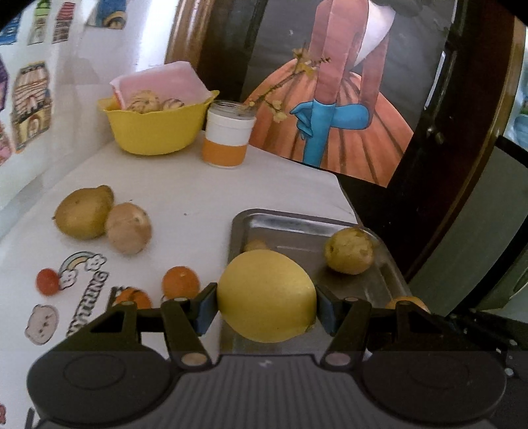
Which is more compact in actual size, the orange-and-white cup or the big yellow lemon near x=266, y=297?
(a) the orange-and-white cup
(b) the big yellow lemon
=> b
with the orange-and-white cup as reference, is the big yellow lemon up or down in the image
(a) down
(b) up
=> a
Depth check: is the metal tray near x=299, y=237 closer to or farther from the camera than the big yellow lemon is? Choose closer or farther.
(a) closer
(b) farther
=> b
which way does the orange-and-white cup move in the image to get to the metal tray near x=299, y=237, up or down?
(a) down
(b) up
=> a
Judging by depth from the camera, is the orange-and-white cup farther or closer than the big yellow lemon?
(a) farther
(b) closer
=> a
